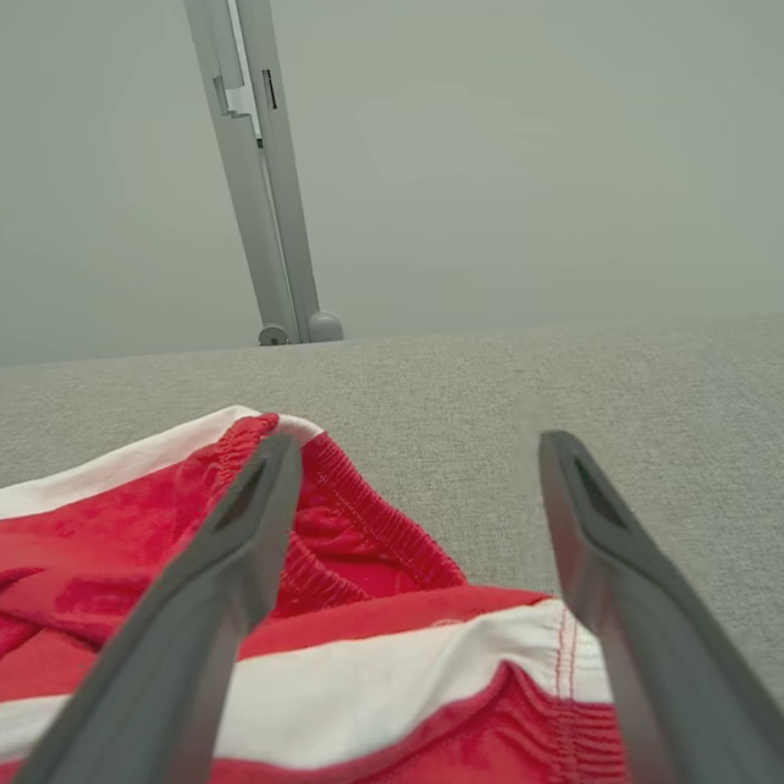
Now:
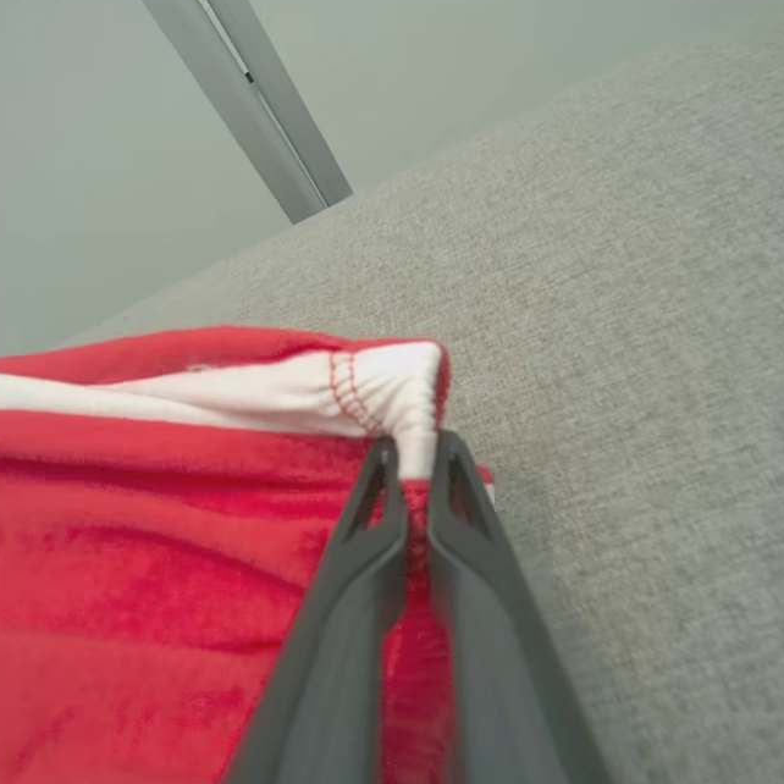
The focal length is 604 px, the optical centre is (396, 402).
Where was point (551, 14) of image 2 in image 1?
[508, 247]
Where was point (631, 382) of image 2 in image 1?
[470, 554]
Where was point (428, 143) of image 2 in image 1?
[390, 299]
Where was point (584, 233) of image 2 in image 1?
[473, 454]
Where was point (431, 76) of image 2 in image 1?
[410, 254]
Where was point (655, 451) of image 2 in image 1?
hidden
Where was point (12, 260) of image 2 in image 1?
[1, 257]
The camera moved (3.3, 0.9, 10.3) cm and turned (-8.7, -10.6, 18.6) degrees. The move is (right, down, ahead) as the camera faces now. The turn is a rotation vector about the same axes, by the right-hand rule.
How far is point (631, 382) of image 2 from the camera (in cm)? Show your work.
In image 1: (470, 554)
Lens distortion: small
With the camera's turn undone = (470, 554) rotated by (8.7, 10.6, -18.6) degrees = (614, 415)
Disparity in y = 415 - 382 = 33 px
Pixels from centre = 415 - 402 = 13 px
Depth = (focal length * move down - pixels from centre * move ahead) / disparity = (604 * 0.9 - 13 * 10.3) / 33 = (543.6 - 133.9) / 33 = 409.7 / 33 = 12.4 cm
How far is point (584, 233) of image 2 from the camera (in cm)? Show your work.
In image 1: (473, 454)
Lens distortion: small
With the camera's turn undone = (473, 454) rotated by (8.7, 10.6, -18.6) degrees = (587, 317)
Disparity in y = 317 - 233 = 84 px
Pixels from centre = 317 - 402 = -85 px
Depth = (focal length * move down - pixels from centre * move ahead) / disparity = (604 * 0.9 - (-85) * 10.3) / 84 = (543.6 - (-875.5)) / 84 = 1419.1 / 84 = 16.9 cm
